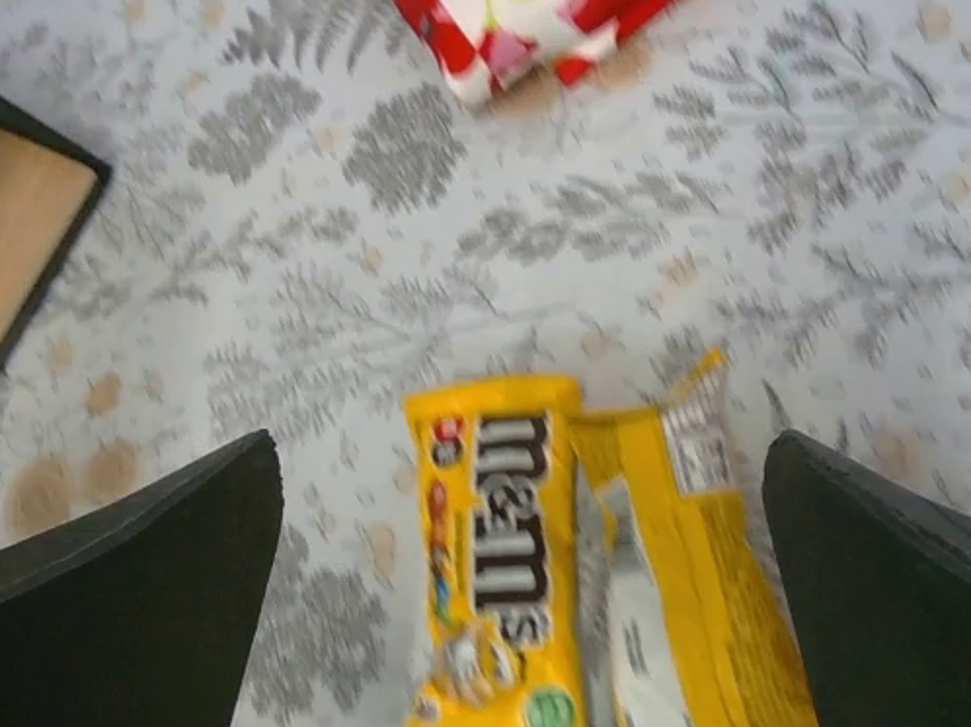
To be in line with the yellow candy bag located at <502, 694>, the fingertips should slide 0.006 meters to the left.
